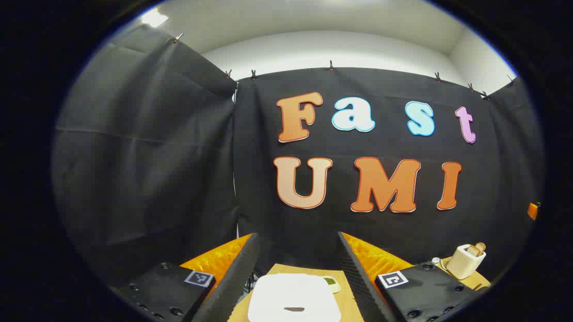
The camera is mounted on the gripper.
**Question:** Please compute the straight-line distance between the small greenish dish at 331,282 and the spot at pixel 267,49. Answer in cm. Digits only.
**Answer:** 174.9

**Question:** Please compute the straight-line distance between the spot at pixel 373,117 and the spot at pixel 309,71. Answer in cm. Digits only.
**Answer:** 52.4

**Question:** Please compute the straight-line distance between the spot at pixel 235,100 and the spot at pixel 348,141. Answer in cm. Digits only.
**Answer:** 79.9

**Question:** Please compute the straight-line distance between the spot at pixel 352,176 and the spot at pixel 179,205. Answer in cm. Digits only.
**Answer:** 83.9

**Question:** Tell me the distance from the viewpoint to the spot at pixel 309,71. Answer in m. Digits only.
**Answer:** 0.908

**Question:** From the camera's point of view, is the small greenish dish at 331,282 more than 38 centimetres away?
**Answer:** yes

